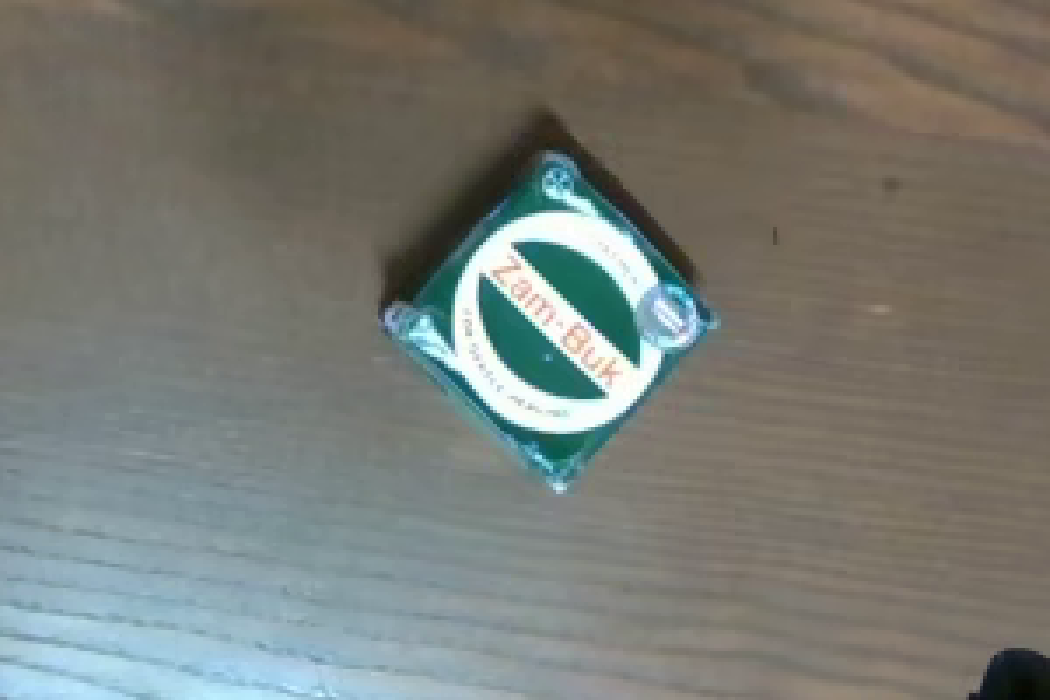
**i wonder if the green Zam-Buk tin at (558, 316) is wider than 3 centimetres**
Yes

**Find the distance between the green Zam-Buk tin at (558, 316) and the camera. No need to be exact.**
29 centimetres

